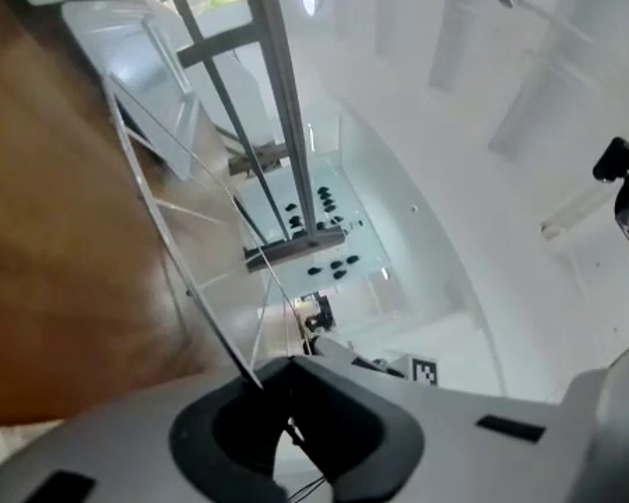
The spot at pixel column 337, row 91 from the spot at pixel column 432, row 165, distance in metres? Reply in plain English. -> It comes to 1.8 meters.
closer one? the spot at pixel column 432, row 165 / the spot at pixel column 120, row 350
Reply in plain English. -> The spot at pixel column 120, row 350, it seems.
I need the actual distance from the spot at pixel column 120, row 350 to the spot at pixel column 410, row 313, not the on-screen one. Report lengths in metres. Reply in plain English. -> approx 3.9 meters
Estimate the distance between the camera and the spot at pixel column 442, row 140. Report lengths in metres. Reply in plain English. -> Somewhere near 2.2 meters.
